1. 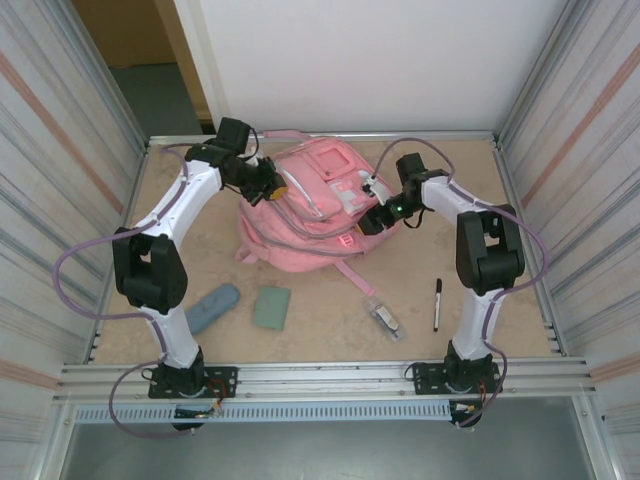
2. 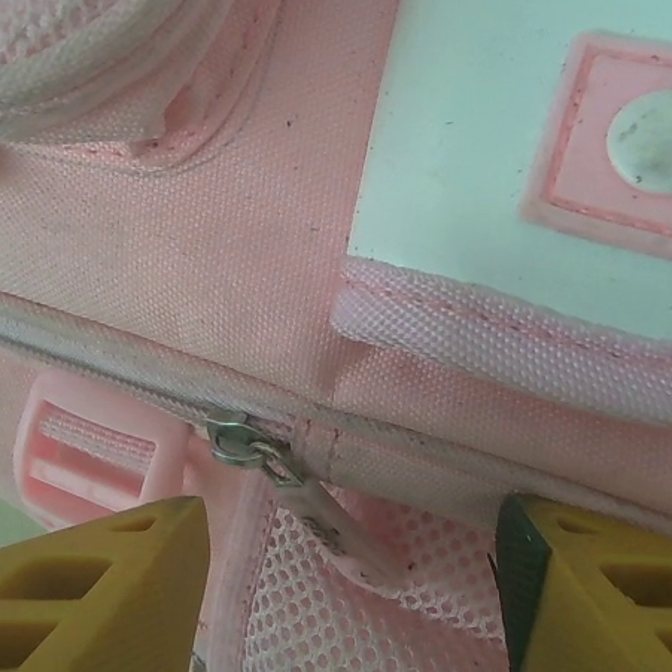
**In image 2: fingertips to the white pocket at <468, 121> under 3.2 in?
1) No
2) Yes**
2

